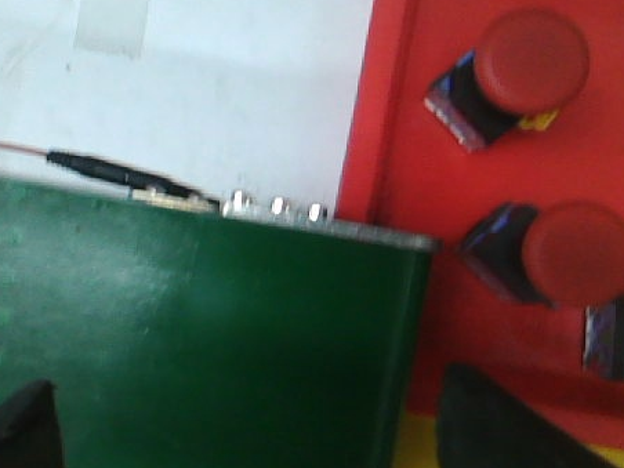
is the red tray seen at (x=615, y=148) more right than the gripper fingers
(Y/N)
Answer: Y
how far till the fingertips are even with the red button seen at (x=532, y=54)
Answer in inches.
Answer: 5.7 inches
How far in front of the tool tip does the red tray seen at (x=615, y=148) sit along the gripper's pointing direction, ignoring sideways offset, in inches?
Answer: 8.2 inches
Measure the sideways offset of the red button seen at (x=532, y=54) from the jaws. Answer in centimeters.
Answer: right 9.5 centimeters
